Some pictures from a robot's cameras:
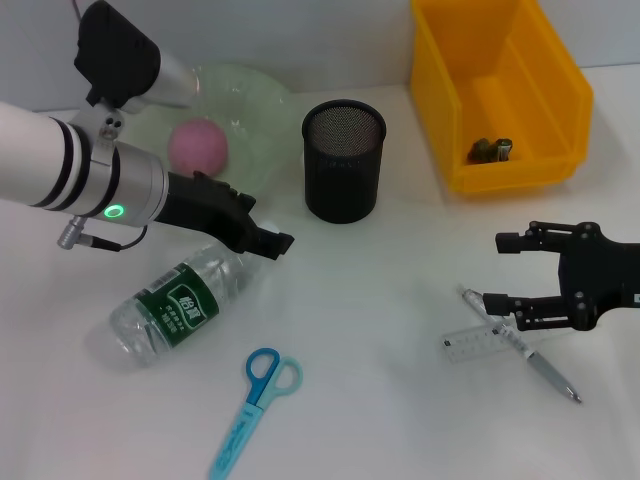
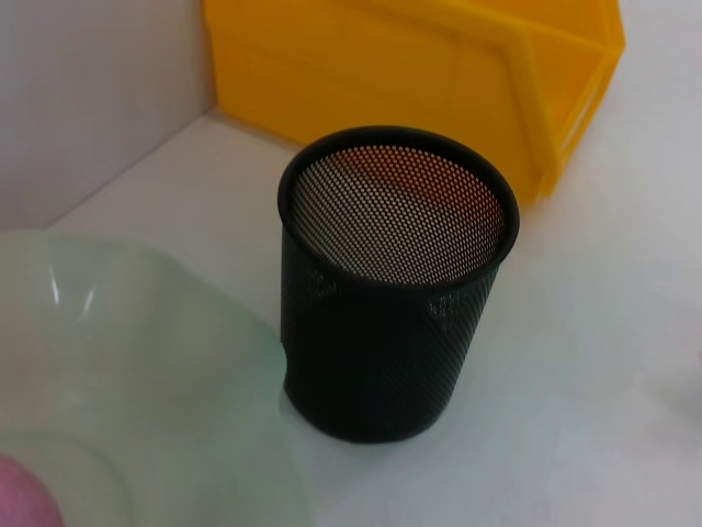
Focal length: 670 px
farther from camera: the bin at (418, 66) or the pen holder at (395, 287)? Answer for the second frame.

The bin is the more distant one.

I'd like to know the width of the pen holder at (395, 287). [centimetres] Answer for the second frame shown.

Best guess: 7.5 cm.

